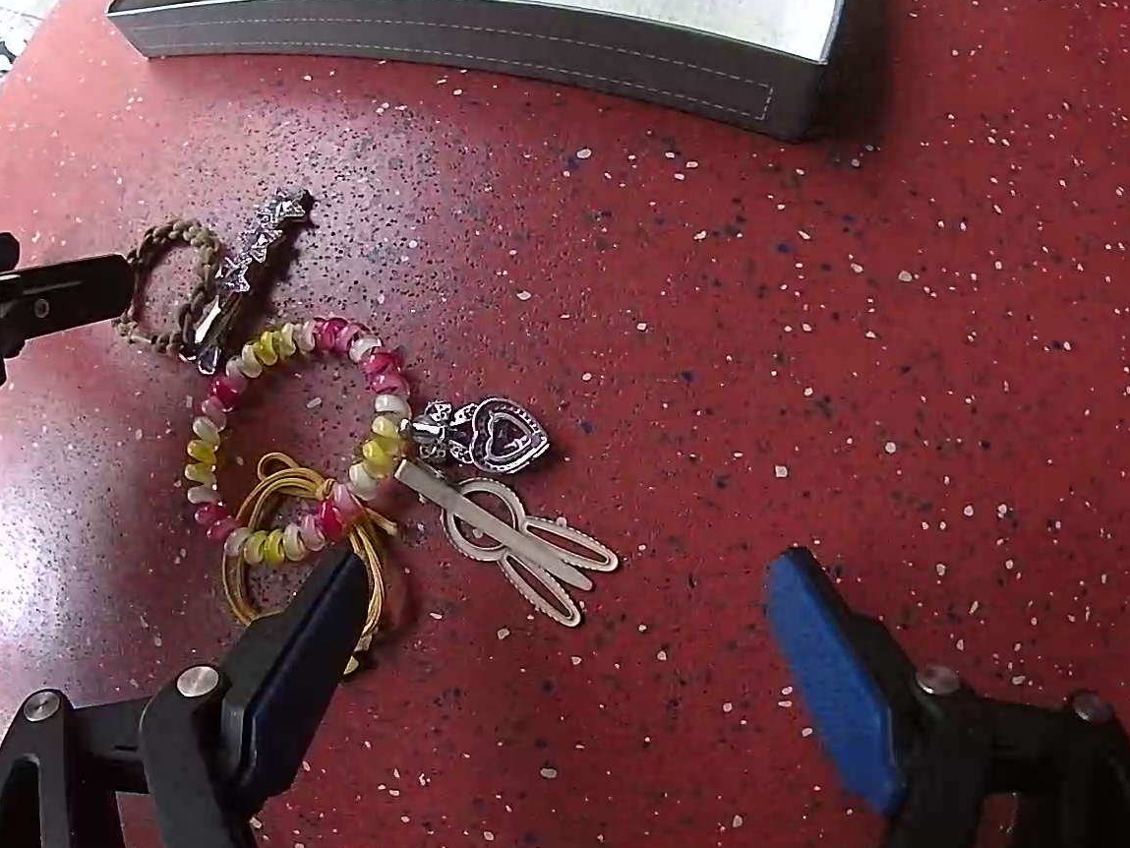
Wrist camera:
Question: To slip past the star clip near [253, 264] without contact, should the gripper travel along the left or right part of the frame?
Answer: right

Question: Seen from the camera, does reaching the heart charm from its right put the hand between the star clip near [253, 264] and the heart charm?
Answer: no

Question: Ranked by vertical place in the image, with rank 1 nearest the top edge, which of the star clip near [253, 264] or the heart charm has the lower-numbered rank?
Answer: the star clip

